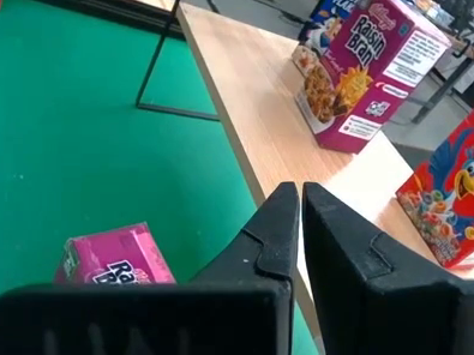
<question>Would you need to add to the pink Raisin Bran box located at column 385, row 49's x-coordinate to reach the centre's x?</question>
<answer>no</answer>
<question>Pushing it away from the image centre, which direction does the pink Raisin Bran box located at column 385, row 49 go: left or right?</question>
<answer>right</answer>
